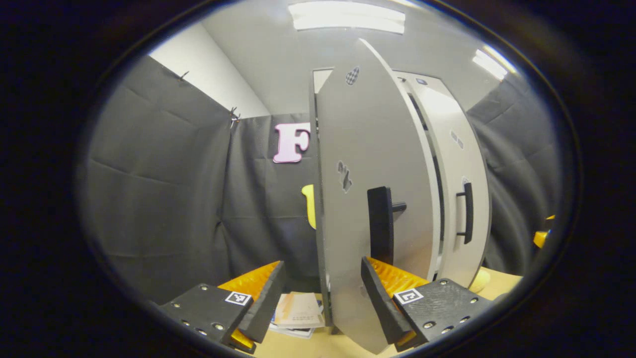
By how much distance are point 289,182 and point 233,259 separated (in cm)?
68.9

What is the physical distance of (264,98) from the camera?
266.6 centimetres

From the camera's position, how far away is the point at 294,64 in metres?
1.960

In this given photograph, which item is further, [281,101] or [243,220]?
[281,101]

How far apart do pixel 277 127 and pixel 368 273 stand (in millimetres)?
1190

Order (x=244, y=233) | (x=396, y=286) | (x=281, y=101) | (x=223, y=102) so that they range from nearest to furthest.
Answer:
(x=396, y=286) < (x=244, y=233) < (x=223, y=102) < (x=281, y=101)

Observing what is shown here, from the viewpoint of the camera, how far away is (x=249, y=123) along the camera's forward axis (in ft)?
3.693

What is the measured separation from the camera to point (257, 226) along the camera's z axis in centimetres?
86.6

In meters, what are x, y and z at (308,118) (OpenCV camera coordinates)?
(-0.079, -0.555, 1.146)

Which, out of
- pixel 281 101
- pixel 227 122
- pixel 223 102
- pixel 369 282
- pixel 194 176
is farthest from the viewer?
pixel 281 101

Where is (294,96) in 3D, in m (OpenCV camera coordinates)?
(-0.481, -1.919, 2.732)

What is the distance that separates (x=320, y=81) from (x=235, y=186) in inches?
33.25

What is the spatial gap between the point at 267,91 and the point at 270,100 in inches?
10.25

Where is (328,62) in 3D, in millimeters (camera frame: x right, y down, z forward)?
(154, -2264, 1942)

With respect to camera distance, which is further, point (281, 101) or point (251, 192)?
point (281, 101)

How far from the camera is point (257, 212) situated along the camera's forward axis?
89.0 centimetres

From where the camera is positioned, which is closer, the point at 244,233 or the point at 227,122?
the point at 244,233

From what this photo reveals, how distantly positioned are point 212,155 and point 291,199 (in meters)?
0.632

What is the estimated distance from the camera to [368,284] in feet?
0.327

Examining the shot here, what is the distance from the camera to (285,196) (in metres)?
0.927

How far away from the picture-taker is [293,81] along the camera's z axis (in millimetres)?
2331

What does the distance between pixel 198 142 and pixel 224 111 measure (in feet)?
1.611

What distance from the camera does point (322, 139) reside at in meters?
0.415
